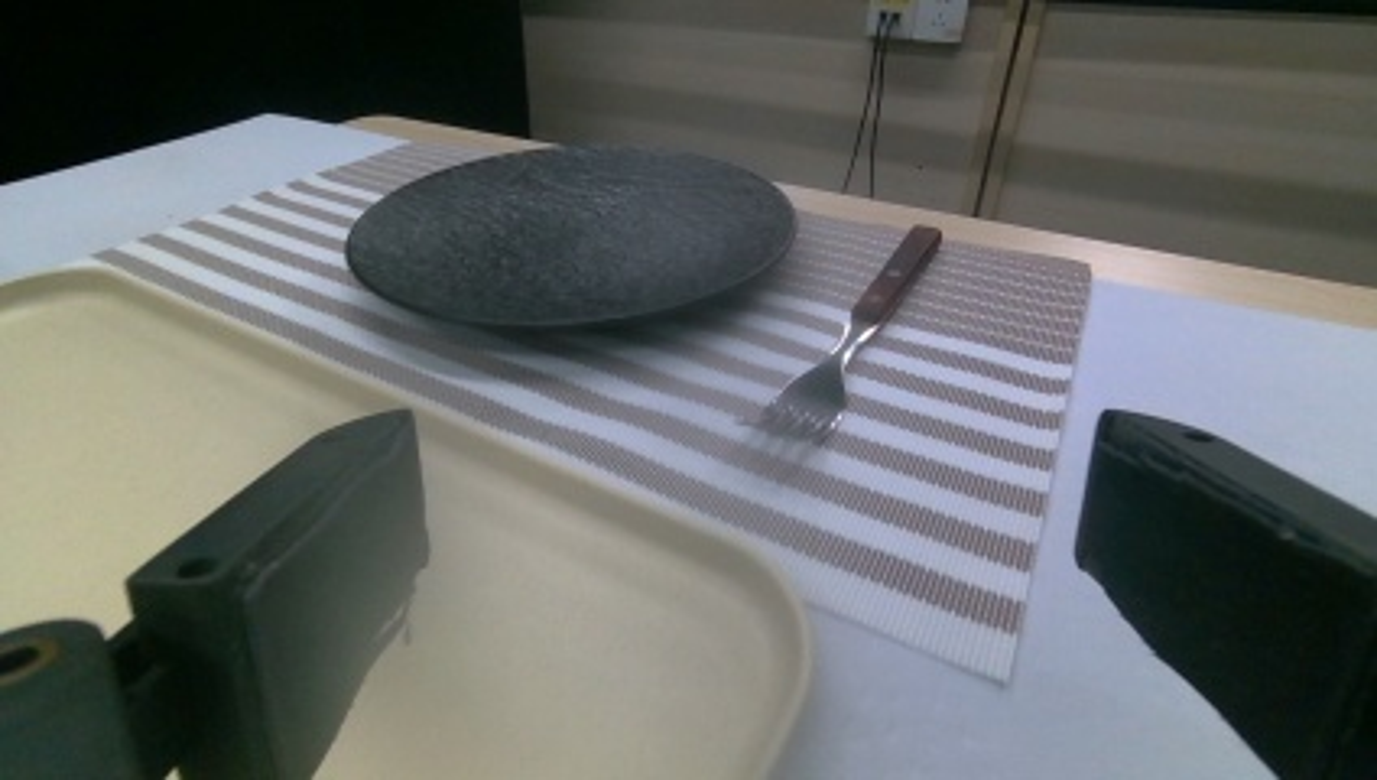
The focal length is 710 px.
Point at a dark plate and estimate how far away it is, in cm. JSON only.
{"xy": [566, 235], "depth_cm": 35.1}
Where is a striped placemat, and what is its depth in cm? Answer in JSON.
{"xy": [891, 511], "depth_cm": 20.7}
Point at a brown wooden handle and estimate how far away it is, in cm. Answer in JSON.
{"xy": [910, 258], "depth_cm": 32.4}
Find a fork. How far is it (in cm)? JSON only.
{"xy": [800, 414], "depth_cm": 24.4}
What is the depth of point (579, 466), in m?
0.224
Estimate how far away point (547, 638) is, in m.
0.171
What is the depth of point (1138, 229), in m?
1.250
